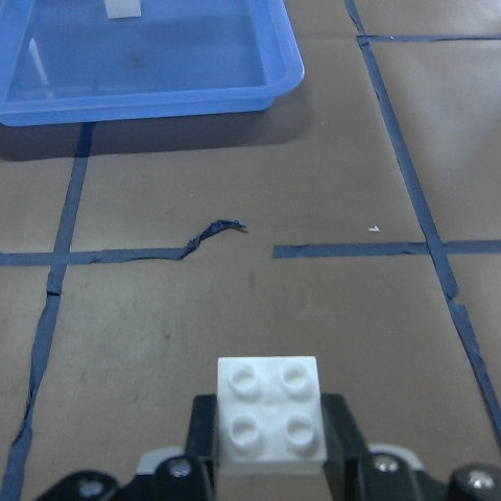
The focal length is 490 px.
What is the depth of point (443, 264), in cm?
30.0
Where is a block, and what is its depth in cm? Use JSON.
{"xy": [268, 396], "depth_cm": 15.0}
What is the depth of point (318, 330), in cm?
27.5
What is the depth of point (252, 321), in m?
0.278
